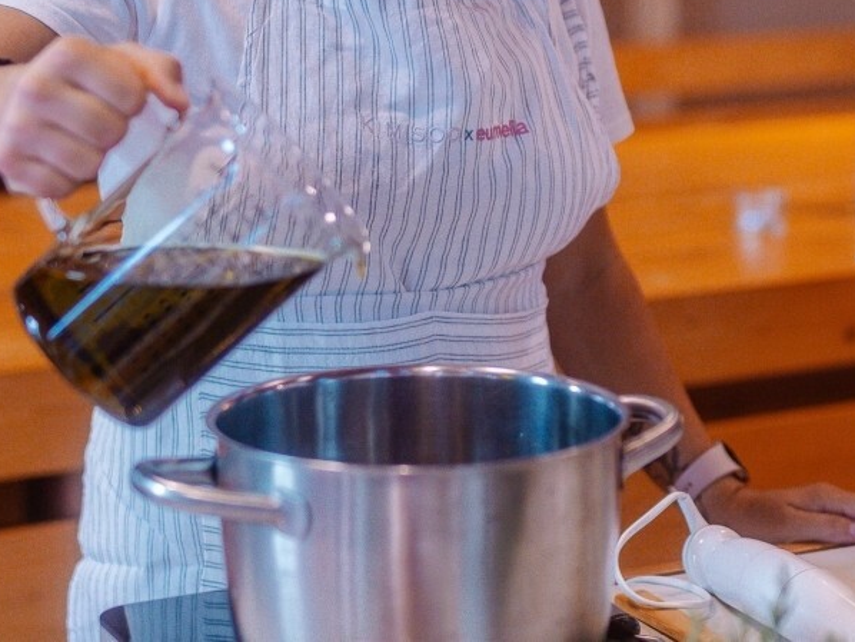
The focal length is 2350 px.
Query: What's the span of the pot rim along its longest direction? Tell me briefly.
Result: It comes to about 0.22 m.
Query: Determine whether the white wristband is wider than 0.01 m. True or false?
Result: True
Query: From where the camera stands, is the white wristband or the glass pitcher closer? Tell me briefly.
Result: the glass pitcher
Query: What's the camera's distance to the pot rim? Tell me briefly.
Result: Depth: 1.29 m.
